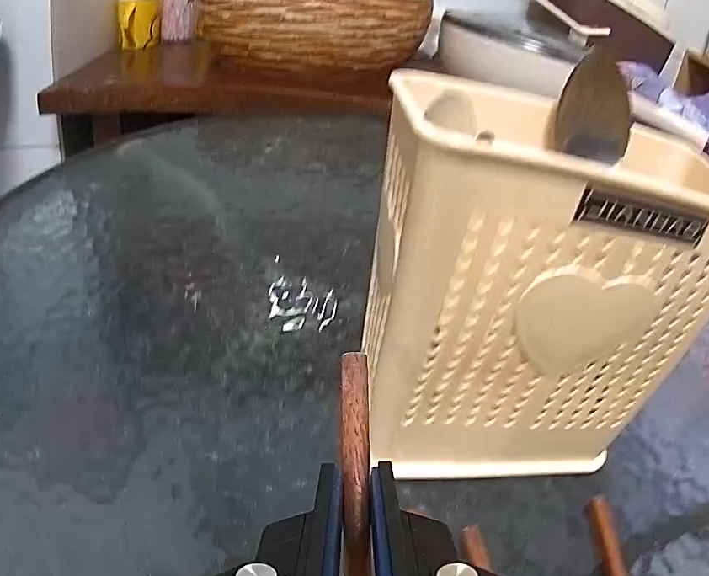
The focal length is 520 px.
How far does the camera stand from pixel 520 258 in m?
0.147

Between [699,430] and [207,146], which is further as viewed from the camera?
[207,146]

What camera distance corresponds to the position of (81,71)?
28.21 inches

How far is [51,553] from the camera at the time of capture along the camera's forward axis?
0.534 feet

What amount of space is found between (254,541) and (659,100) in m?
0.807

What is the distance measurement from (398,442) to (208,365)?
4.34 inches

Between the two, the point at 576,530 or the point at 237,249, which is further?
the point at 237,249

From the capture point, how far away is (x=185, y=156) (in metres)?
0.462

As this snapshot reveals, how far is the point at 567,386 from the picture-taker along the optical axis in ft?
0.620

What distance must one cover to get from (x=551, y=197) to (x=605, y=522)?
0.537ft

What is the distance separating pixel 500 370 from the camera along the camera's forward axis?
0.180m

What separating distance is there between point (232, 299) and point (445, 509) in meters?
0.173

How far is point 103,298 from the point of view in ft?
0.949

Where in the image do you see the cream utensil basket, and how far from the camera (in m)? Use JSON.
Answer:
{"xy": [537, 317], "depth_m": 0.162}

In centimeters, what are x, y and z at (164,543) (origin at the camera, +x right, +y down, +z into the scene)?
(-7.7, 10.1, 17.9)

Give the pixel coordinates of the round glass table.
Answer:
(40,385)

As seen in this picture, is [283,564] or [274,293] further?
[274,293]

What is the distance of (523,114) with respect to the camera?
0.186 meters

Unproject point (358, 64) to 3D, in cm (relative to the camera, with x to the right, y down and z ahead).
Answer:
(0.5, -32.8, 70.7)
